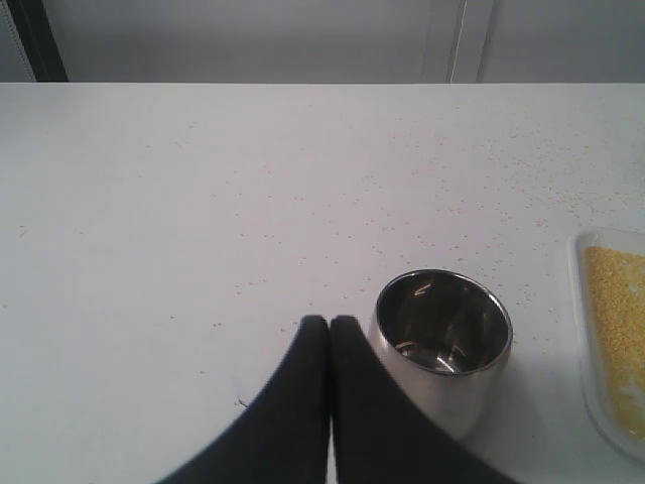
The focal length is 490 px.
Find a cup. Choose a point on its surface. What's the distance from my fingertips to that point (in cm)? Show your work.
Where the fingertips would meet: at (327, 351), depth: about 12.0 cm
Cup: at (442, 338), depth: about 29.1 cm
Ahead = object depth - fingertip depth = 29.1 - 12.0 = 17.1 cm
Right of the fingertips: about 7.0 cm
Down from the fingertips: about 3.7 cm
Distance = sqrt(ahead^2 + right^2 + down^2) = sqrt(17.1^2 + 7.0^2 + 3.7^2) = 18.8 cm
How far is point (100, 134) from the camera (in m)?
0.534
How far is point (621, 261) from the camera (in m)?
0.380
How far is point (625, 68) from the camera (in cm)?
99.8
